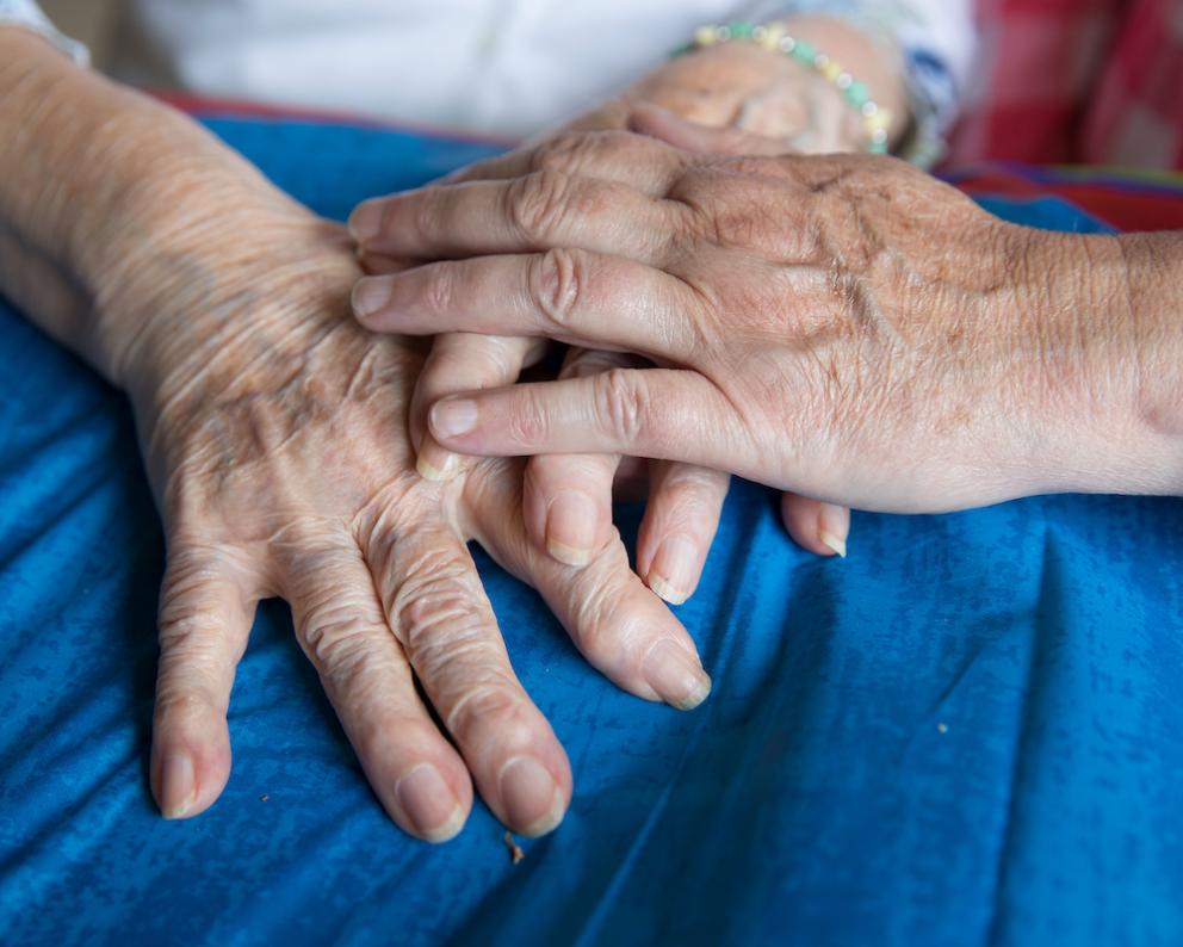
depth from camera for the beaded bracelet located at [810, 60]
The depth of the beaded bracelet located at [810, 60] is 17.2 in.
